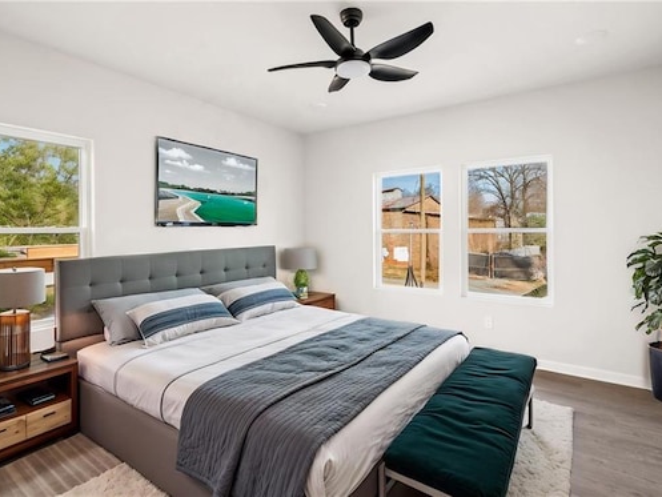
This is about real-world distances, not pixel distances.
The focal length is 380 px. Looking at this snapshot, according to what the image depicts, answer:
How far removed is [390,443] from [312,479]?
0.48m

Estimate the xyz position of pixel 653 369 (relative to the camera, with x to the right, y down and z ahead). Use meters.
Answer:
(2.61, 0.98, 3.12)

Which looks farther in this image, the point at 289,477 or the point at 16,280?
the point at 16,280

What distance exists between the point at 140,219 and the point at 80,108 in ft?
3.23

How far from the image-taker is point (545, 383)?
348 centimetres

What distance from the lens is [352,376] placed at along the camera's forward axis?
2.13 meters

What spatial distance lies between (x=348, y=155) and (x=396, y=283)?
1760 mm

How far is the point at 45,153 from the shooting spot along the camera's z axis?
115 inches

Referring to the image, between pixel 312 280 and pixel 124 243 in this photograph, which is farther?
pixel 312 280

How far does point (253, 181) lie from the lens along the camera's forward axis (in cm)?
455

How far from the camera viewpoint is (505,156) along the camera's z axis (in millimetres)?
3917

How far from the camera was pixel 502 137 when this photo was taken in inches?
154

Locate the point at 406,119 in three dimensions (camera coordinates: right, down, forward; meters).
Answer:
(0.89, -1.52, 4.49)

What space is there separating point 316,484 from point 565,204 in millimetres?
3440

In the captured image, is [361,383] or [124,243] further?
[124,243]

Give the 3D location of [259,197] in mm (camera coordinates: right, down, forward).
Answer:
(-885, -622, 4680)

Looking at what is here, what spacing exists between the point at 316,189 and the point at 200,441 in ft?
12.7

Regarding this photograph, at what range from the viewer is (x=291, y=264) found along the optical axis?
489cm

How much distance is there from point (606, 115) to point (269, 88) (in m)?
3.08

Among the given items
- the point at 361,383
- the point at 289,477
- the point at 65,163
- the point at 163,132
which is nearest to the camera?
the point at 289,477

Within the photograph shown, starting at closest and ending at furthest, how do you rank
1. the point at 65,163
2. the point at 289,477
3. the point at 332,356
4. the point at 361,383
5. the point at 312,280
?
the point at 289,477 < the point at 361,383 < the point at 332,356 < the point at 65,163 < the point at 312,280

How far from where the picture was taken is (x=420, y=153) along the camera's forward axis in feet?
14.5

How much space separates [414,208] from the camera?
183 inches
